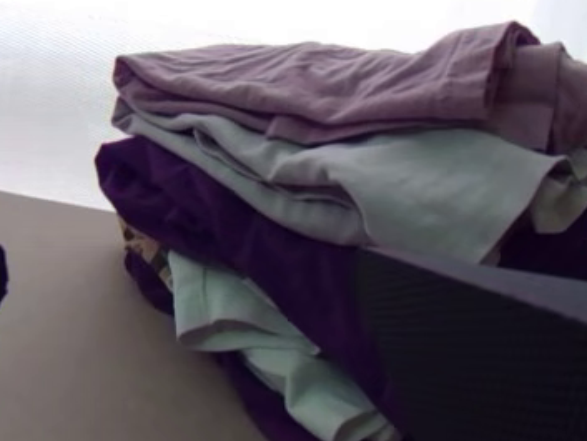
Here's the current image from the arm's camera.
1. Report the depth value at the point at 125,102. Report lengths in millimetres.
Roughly 409 mm.
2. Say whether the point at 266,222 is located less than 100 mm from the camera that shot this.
Nope.
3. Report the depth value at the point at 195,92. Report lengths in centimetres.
Roughly 35.5 cm.
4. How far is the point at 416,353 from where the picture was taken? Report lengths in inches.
Roughly 3.7 in.
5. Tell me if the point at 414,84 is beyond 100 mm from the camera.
Yep.
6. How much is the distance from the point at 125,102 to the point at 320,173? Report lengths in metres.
Roughly 0.210 m.
